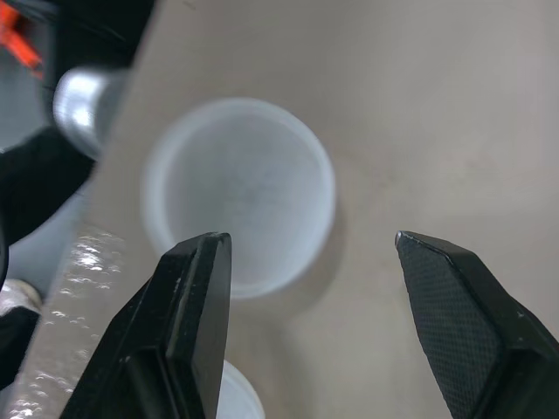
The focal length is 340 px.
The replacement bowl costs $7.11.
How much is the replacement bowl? The replacement bowl costs $7.11.
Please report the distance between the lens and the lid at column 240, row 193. About 11.8 centimetres.
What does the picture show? A round, whitish, translucent dish or lid sits on a beige surface between two black gripper fingers, with part of another white round object below it and blurry dark items beyond the edge at the left.
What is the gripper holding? The gripper doesn't appear to be holding anything; its fingers are open.
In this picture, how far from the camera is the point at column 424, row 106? 11.4 centimetres from the camera.
